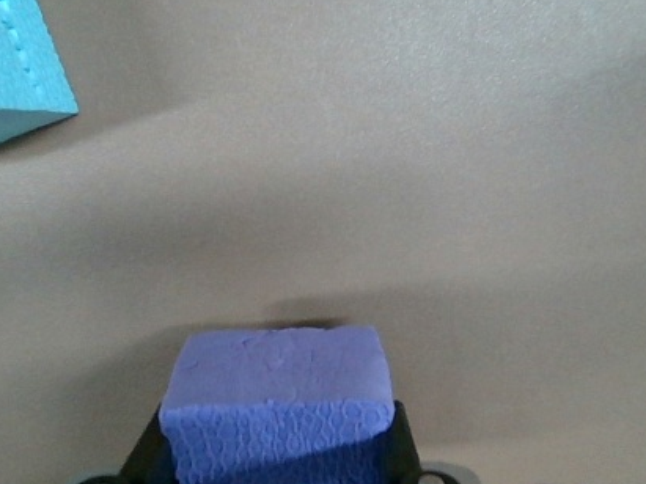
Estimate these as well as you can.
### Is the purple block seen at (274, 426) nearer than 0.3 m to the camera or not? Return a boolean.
True

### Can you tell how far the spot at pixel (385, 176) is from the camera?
0.214 m

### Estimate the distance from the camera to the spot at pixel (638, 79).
0.209 m

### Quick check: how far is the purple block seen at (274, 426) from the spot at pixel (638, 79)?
0.171 m

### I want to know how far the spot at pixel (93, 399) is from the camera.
0.228 m

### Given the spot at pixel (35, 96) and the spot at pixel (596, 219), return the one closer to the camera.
The spot at pixel (35, 96)

